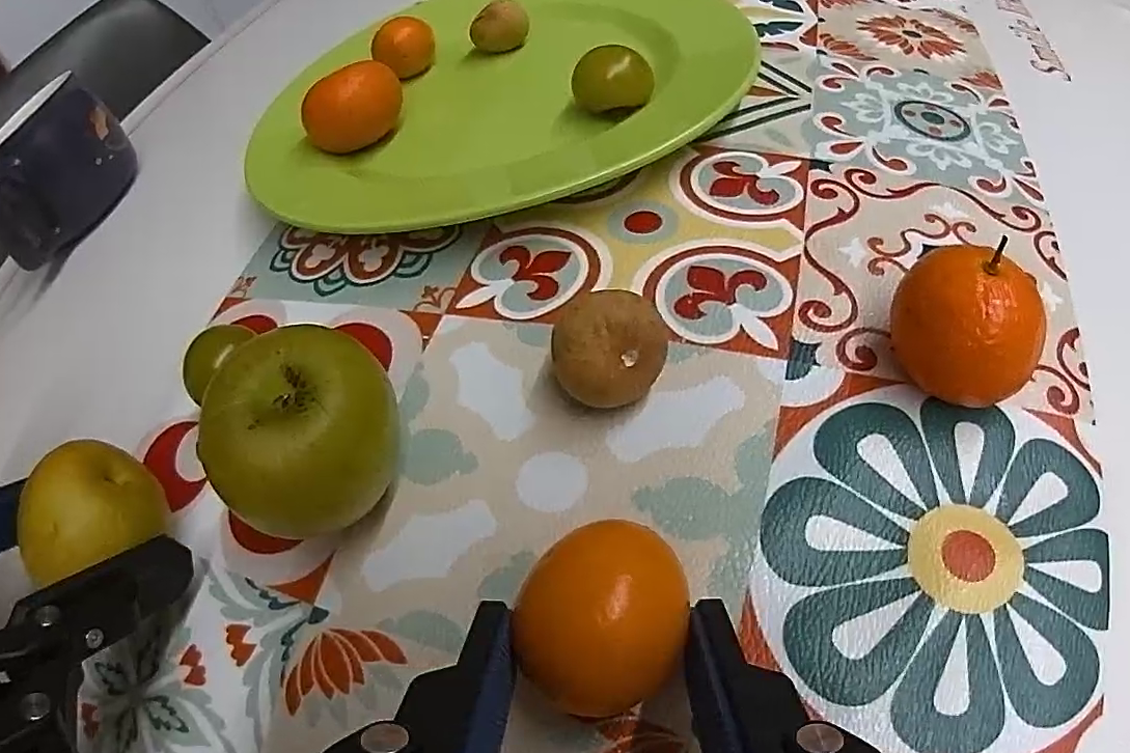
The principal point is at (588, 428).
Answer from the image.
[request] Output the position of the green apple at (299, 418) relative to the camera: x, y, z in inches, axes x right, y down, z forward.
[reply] (-2.4, -0.2, 4.8)
